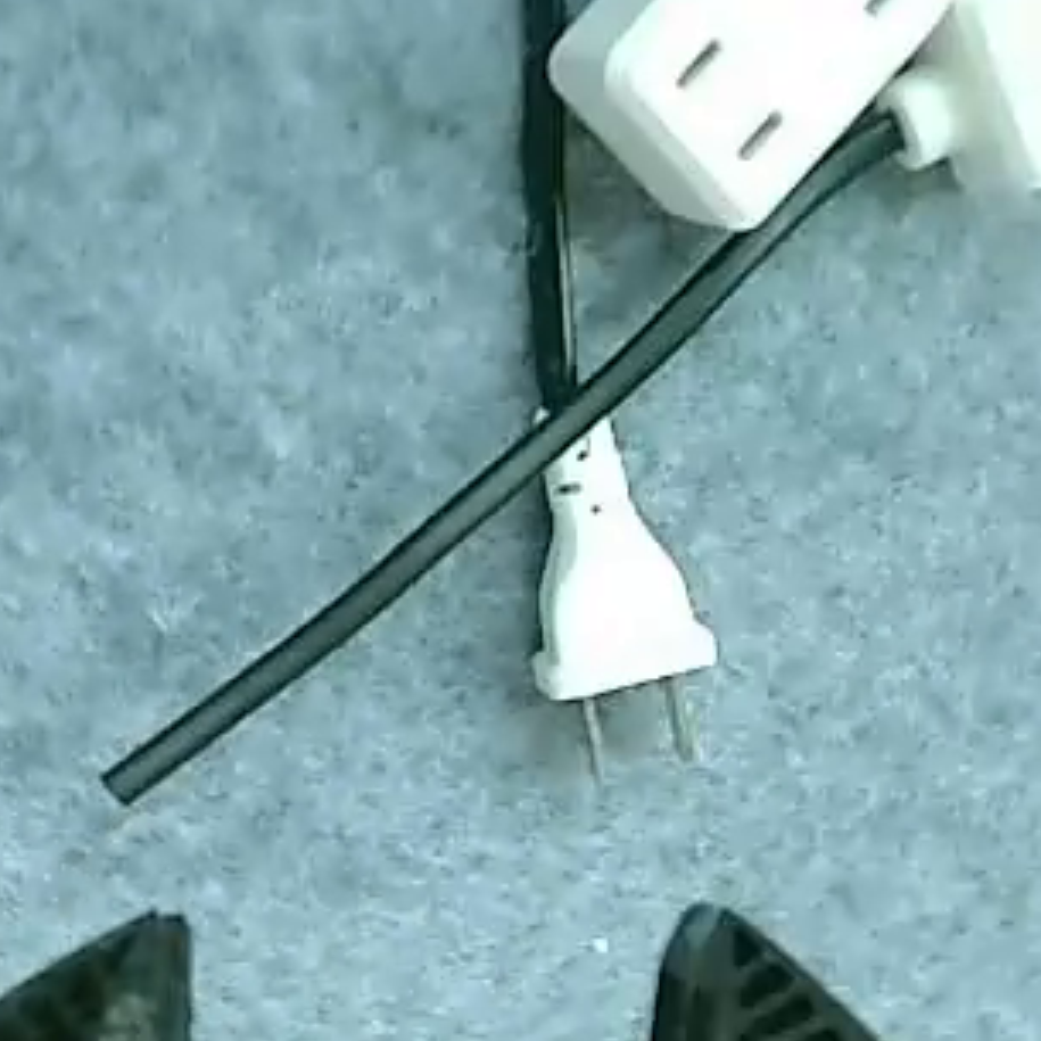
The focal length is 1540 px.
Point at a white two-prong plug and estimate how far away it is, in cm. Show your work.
Position in the image: (622, 626)
Edge pixels: (542, 640), (677, 574)
Apparent size = sqrt((677 - 542)^2 + (640 - 574)^2) = 150 px
Physical size ≈ 2.0 cm
Depth = focal length * physical size / apparent size = 1540 * 2.0 / 150 = 20.5 cm
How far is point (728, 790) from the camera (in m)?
0.229
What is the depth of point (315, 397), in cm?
20.4
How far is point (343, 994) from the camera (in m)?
0.231
